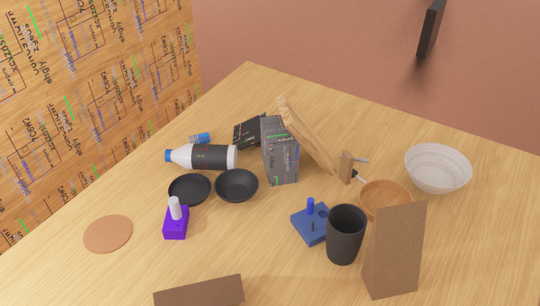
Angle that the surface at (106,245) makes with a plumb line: 90°
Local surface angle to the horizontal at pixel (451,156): 65°
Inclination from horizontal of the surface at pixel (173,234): 90°
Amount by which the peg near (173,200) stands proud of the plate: 1.9 in
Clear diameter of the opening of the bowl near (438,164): 5.4 in
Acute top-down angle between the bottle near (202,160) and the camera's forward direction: 85°
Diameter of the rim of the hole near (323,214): 0.8 in
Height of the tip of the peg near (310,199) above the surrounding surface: 1.5 in
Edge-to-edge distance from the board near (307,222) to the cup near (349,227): 0.3 in
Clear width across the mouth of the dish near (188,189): 3.6 in
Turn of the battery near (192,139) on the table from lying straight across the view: 16°
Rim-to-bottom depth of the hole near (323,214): 0.4 in
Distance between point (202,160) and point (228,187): 3.3 in
